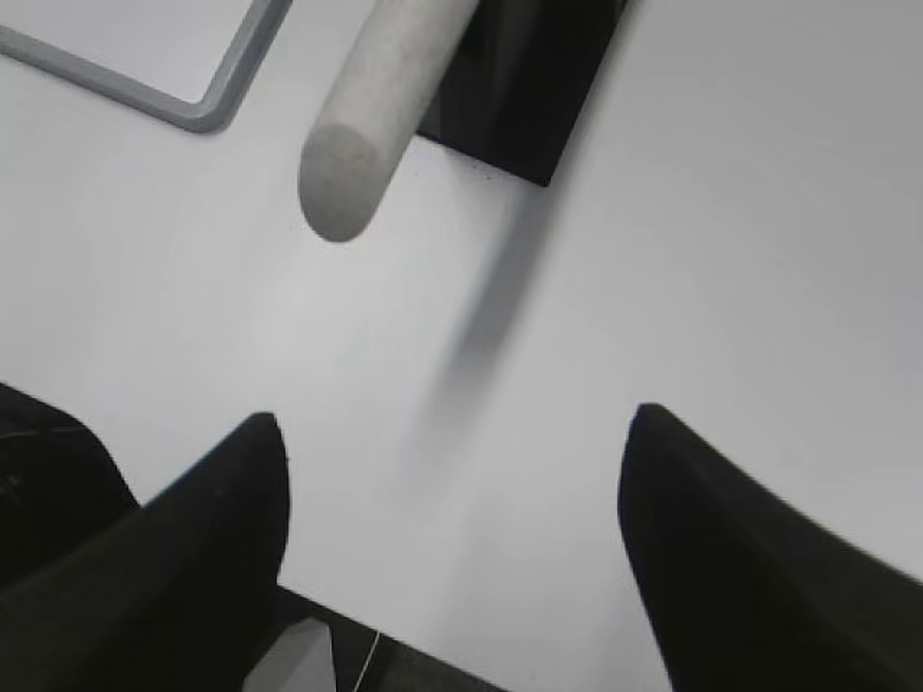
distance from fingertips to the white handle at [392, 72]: 7.8 cm
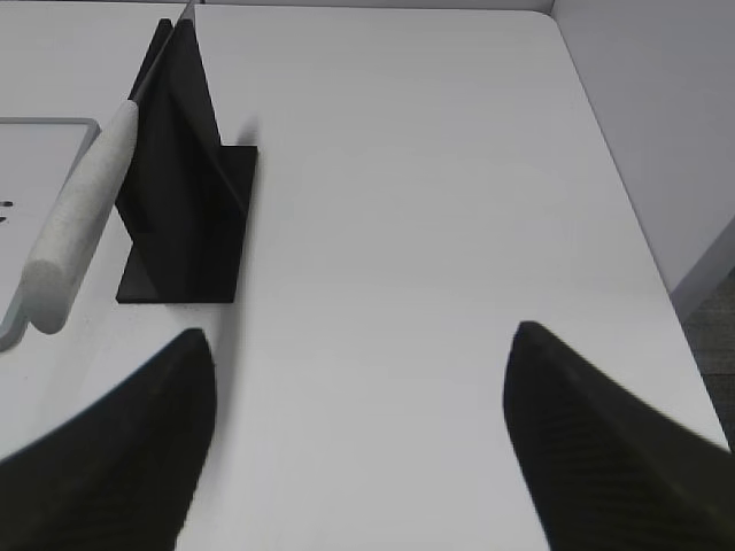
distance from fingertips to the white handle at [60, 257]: 15.7 cm
